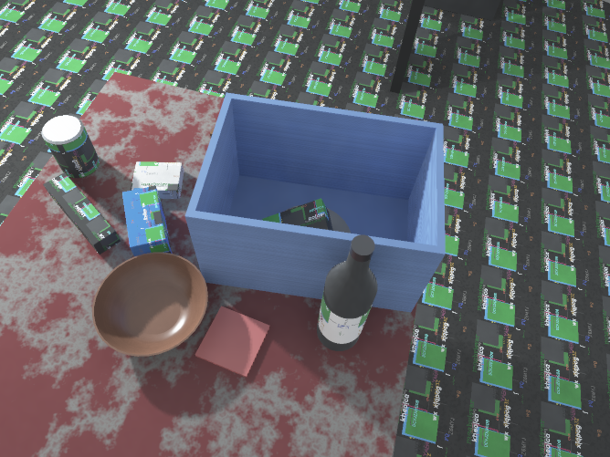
(1) If you stretched a string from the bowl at [150, 304] straight to the spot at [180, 67], how long would it be?
A) 89.9 cm
B) 330.7 cm
C) 172.5 cm
Solution: C) 172.5 cm
(2) So which is further, the bowl at [150, 304] or the spot at [367, 13]?
A) the bowl at [150, 304]
B) the spot at [367, 13]
Solution: B) the spot at [367, 13]
(3) the spot at [331, 142] further than 59 cm from cam
A) Yes
B) No
Solution: A) Yes
